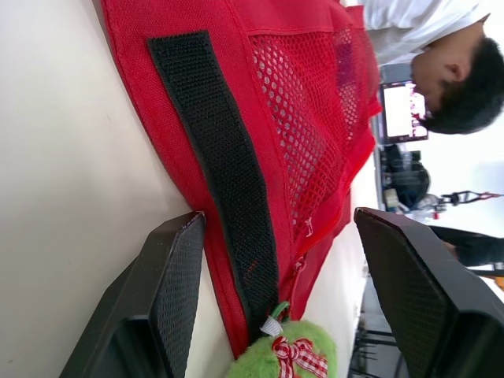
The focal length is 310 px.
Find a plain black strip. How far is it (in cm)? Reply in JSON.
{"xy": [221, 181], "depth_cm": 10.5}
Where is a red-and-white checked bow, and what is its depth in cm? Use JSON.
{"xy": [299, 355], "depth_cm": 10.6}
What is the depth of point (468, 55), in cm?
75.6
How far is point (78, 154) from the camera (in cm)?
7.6
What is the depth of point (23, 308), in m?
0.063
